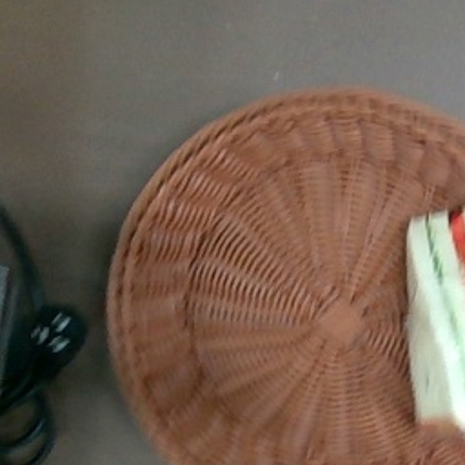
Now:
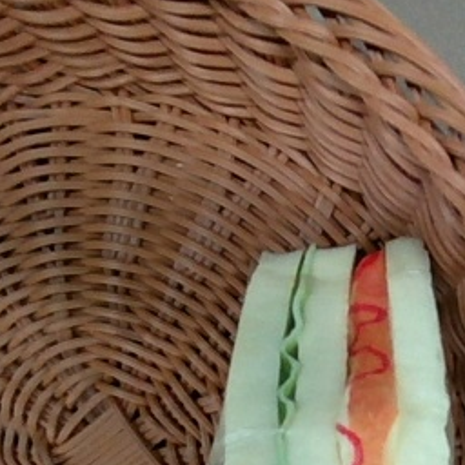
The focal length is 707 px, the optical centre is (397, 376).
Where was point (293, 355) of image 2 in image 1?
[437, 256]
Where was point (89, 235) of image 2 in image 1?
[324, 221]
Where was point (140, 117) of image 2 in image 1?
[347, 167]
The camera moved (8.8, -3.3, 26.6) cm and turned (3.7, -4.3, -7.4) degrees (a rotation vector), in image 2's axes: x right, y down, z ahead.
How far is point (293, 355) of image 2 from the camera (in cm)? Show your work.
Same point in image 1: (437, 256)
Lens distortion: small
Without the rotation = (437, 256) rotated by (-3.7, 4.3, 7.4) degrees = (502, 311)
Parallax in x = 502 - 293 = 209 px
Pixels from centre = 502 - 397 = 105 px
Depth = (focal length · move right - pixels from centre · move ahead) / parallax = (707 · 8.8 - 105 · 26.6) / 209 = (6221.6 - 2793) / 209 = 3428.6 / 209 = 16.4 cm
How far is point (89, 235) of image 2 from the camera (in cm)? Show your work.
Same point in image 1: (324, 221)
Lens distortion: small
Without the rotation = (324, 221) rotated by (-3.7, 4.3, 7.4) degrees = (395, 264)
Parallax in x = 395 - 89 = 306 px
Pixels from centre = 395 - 397 = -2 px
Depth = (focal length · move right - pixels from centre · move ahead) / parallax = (707 · 8.8 - (-2) · 26.6) / 306 = (6221.6 - (-53.2)) / 306 = 6274.8 / 306 = 20.5 cm
